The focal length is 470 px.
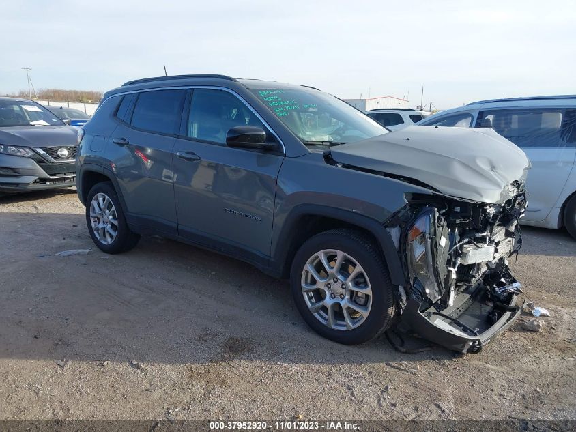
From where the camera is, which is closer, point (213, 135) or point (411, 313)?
point (411, 313)

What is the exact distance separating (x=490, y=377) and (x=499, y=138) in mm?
2235

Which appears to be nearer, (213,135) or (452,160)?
(452,160)

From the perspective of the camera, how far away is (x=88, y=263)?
17.0 feet

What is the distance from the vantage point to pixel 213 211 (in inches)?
165

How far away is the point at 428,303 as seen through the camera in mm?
3171

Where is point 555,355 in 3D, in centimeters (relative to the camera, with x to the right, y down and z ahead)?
(194, 101, 343)

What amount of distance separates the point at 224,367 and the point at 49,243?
3.68 meters

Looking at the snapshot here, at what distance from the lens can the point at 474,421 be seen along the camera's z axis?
273cm

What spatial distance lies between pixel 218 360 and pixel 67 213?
5.23 meters

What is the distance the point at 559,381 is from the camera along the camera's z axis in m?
3.11

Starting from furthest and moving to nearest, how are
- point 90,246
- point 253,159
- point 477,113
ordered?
point 477,113 > point 90,246 > point 253,159

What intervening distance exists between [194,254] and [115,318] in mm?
1666

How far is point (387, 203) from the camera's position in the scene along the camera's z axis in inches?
121

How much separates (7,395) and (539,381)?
3396 mm

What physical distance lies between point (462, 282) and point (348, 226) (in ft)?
3.03

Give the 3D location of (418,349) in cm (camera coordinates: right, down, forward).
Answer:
(95, 97, 343)

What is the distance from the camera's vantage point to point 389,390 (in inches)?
118

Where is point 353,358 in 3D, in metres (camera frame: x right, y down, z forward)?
(0.47, 1.01, 3.35)

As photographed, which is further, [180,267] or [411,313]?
[180,267]

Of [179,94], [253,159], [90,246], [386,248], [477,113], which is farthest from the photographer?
[477,113]

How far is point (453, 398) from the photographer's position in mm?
2932

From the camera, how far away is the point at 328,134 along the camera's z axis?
4.08 metres
